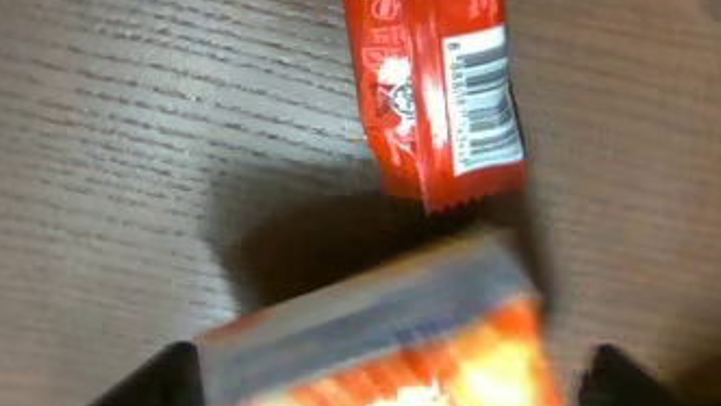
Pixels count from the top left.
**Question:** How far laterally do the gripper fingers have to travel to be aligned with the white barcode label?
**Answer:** 0.9 inches right.

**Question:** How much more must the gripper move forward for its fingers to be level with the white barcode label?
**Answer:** 2.4 inches.

